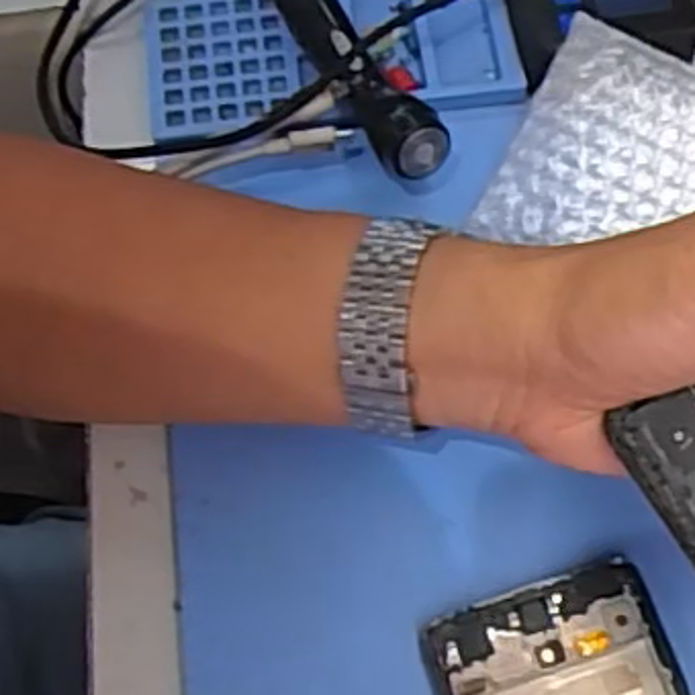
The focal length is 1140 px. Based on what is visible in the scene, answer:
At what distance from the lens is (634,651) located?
1.207 feet

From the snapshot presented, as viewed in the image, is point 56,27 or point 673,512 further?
point 56,27

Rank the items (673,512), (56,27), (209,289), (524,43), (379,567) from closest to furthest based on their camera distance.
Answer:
1. (673,512)
2. (209,289)
3. (379,567)
4. (524,43)
5. (56,27)

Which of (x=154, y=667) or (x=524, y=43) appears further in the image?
(x=524, y=43)

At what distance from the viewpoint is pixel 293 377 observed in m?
0.34

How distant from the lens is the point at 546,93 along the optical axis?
420 mm

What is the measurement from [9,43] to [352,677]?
0.31m

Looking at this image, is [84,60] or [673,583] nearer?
[673,583]

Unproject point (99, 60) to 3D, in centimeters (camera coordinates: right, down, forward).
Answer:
(-10.5, -12.1, 47.9)

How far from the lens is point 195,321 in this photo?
13.63 inches

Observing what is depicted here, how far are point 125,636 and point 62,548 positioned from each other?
22.7 cm

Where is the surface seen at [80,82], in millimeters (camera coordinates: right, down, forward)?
(-113, -112, 479)

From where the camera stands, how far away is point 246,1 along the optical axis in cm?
46.6

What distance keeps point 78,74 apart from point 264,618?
0.793 ft

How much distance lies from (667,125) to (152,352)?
19.9 cm

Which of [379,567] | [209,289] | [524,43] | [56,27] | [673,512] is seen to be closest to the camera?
[673,512]

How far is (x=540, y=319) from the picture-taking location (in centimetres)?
30.2

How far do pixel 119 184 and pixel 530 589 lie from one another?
0.617 ft

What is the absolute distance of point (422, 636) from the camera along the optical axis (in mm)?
373

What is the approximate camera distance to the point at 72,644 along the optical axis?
1.856 feet

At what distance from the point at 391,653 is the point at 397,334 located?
0.11 meters

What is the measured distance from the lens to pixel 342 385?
339 millimetres

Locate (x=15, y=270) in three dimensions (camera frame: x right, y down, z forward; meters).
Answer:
(-0.106, -0.025, 0.366)
